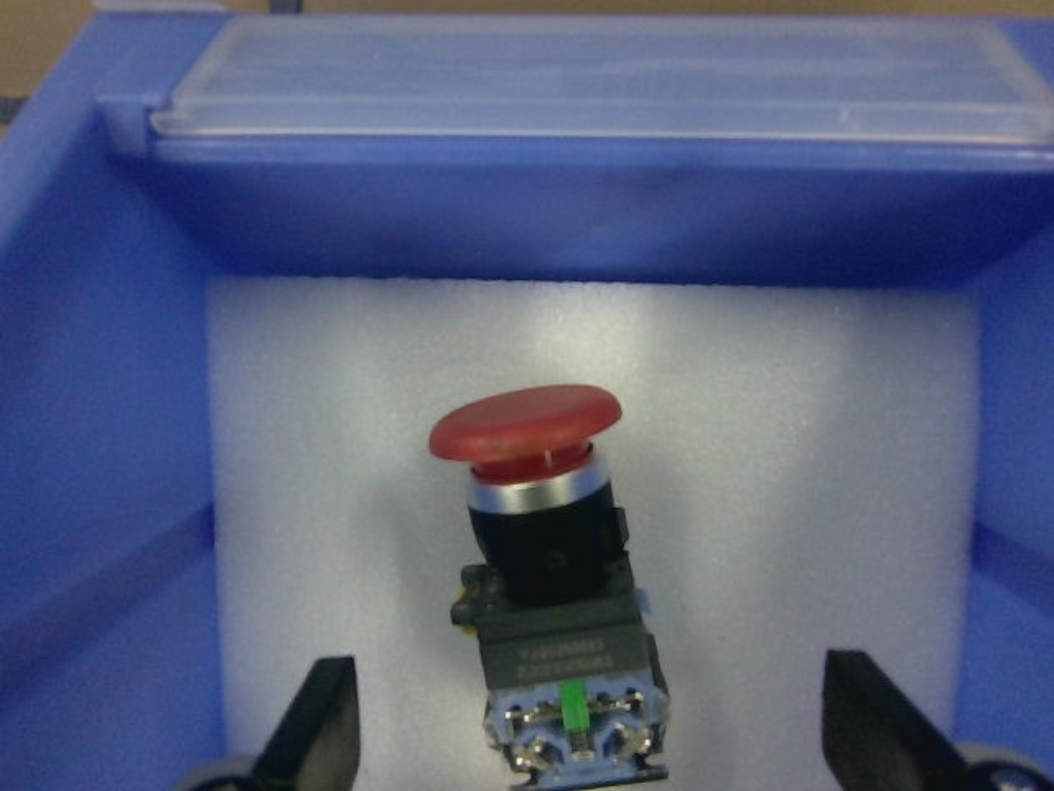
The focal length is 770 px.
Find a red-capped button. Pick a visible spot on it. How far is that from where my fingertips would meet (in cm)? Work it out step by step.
Where the fingertips would meet: pixel (586, 671), depth ~ 16.0 cm
Red-capped button: pixel (521, 435), depth ~ 14.3 cm
Ahead = object depth - fingertip depth = 14.3 - 16.0 = -1.7 cm
Right of the fingertips ~ -1.3 cm
Down from the fingertips ~ -5.0 cm
Distance = sqrt(ahead**2 + right**2 + down**2) = sqrt((-1.7)**2 + (-1.3)**2 + (-5.0)**2) = 5.4 cm
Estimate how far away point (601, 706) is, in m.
0.150
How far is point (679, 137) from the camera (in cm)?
12.9
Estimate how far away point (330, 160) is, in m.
0.133
